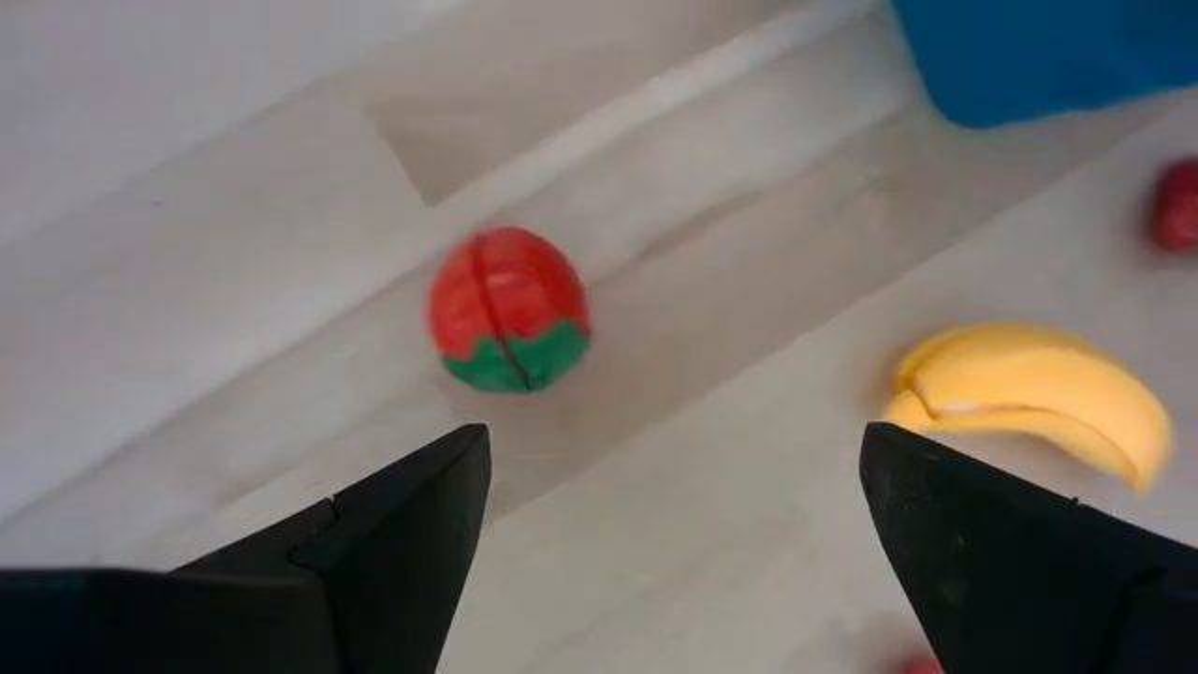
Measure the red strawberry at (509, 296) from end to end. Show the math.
True size ≈ 4.0 cm
Edges: (509, 227), (509, 392)
Size in pixels = 392 - 227 = 165 px
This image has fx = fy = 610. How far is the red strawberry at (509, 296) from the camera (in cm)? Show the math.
Depth = focal length × true size / size in pixels = 610 × 4.0 / 165 = 14.8 cm
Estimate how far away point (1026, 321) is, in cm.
20.5
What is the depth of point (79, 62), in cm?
14.8
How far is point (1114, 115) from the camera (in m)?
0.20
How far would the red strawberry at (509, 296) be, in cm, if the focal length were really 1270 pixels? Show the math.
Depth = focal length × true size / size in pixels = 1270 × 4.0 / 165 = 30.8 cm
